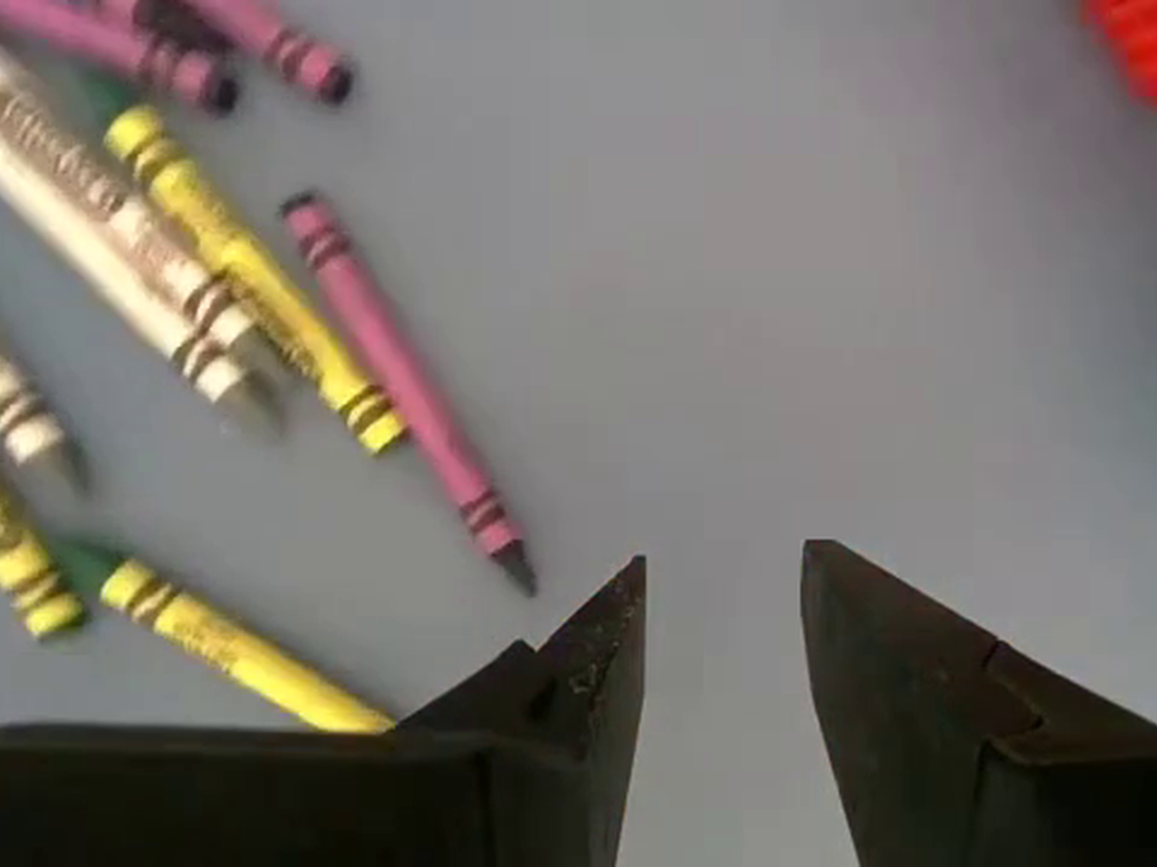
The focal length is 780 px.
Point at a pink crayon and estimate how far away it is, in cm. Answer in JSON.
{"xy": [314, 63], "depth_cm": 15.1}
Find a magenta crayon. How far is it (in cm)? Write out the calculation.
Location: (350, 290)
Endpoints: (296, 198), (532, 591)
Size in pixels = √((532 − 296)² + (591 − 198)²) = 458 px
True size ≈ 9.4 cm
Distance from the camera = focal length × true size ÷ size in pixels = 780 × 9.4 ÷ 458 = 16.0 cm
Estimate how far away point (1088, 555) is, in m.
0.188
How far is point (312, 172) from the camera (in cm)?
15.7
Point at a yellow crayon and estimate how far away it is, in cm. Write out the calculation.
Location: (141, 145)
Endpoints: (119, 114), (393, 440)
Size in pixels = √((393 − 119)² + (440 − 114)²) = 426 px
True size ≈ 8.0 cm
Distance from the camera = focal length × true size ÷ size in pixels = 780 × 8.0 ÷ 426 = 14.6 cm
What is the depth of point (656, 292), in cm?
16.8
